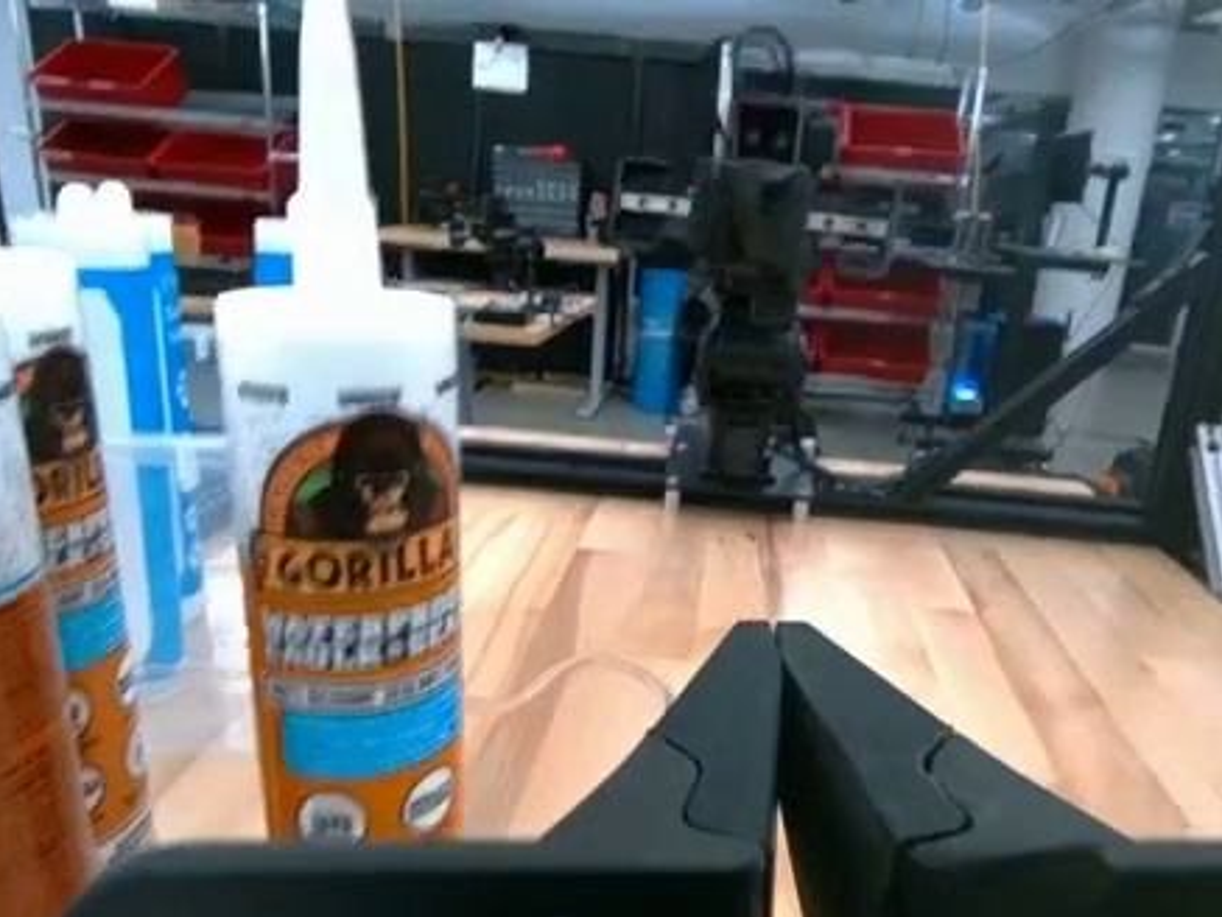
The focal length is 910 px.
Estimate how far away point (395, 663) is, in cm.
20.3
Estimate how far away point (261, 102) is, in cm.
442.1
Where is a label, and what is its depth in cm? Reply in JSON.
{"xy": [356, 540], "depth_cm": 19.1}
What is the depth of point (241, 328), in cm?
17.8
